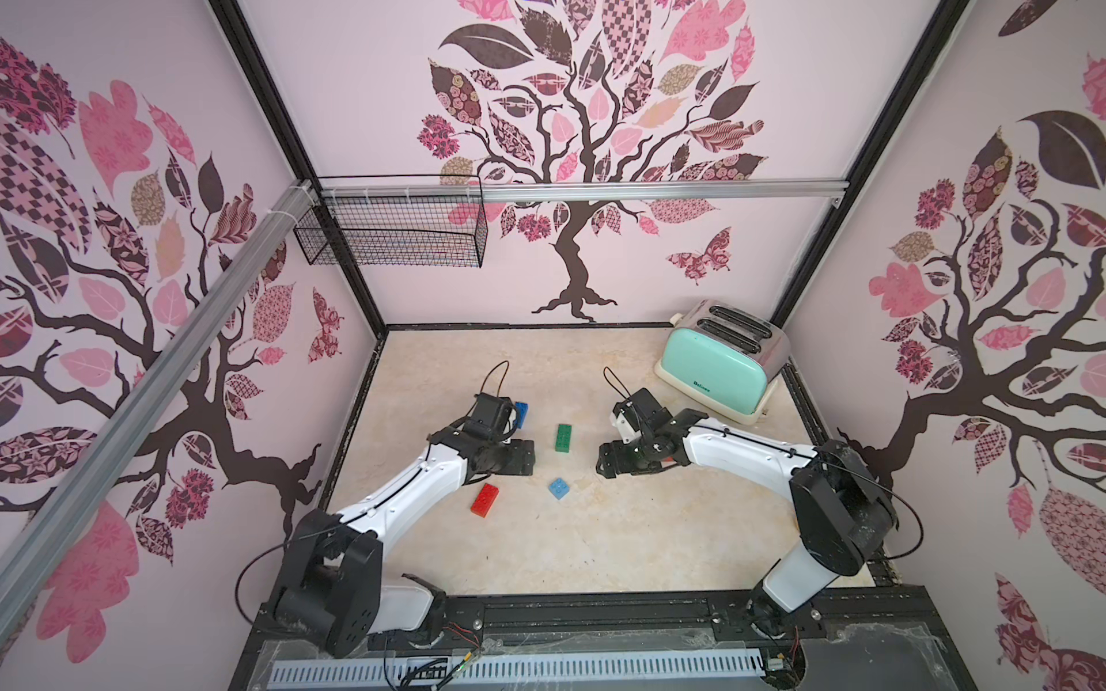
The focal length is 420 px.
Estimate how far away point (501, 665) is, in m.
0.71
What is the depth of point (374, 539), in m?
0.44
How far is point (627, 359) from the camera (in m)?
1.16
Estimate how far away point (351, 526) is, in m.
0.44
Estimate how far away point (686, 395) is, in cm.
106.4
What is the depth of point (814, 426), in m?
1.07
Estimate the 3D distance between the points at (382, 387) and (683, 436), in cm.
80.0
